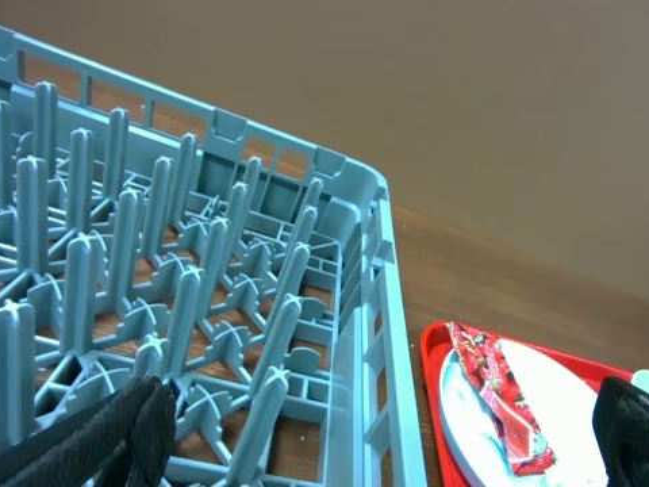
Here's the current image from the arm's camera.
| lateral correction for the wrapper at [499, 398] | Right |
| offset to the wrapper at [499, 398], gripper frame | 8.6 cm to the right / 17.7 cm down / 17.5 cm forward |
